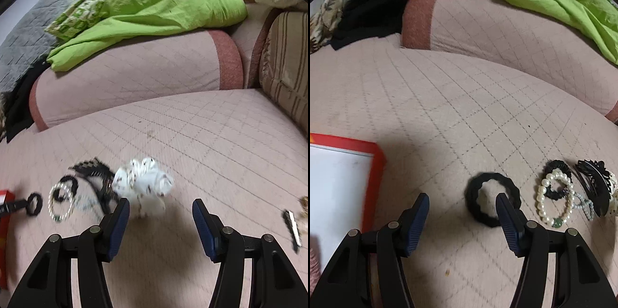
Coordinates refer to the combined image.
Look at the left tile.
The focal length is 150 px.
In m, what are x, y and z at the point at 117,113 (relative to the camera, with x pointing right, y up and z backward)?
(-0.095, 0.105, -0.362)

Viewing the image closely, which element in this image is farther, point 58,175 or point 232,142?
point 58,175

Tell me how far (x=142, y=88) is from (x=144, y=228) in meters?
0.362

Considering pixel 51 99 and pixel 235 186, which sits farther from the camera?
pixel 51 99

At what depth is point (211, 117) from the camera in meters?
0.285

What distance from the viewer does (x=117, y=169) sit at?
23.6cm

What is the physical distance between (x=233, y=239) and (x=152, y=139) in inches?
8.80

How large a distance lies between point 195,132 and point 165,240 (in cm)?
18.9

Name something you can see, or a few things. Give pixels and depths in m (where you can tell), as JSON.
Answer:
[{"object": "bolster", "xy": [139, 71], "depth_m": 0.360}, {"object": "black hair pin", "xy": [293, 225]}, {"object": "black hair tie", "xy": [35, 208]}, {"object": "striped cushion", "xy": [305, 71]}, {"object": "green cloth", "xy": [151, 21]}, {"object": "white scrunchie", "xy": [146, 180], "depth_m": 0.150}]

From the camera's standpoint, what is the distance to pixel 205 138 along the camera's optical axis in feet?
0.800

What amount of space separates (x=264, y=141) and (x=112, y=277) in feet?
1.069

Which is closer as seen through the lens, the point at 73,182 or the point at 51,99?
the point at 73,182

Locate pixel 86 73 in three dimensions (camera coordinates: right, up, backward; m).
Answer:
(-0.205, 0.246, -0.357)

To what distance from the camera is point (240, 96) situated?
0.338 metres

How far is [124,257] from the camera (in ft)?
0.470

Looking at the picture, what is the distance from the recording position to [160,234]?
15.7cm

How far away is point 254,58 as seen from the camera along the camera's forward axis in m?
0.306

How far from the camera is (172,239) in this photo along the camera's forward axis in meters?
0.150
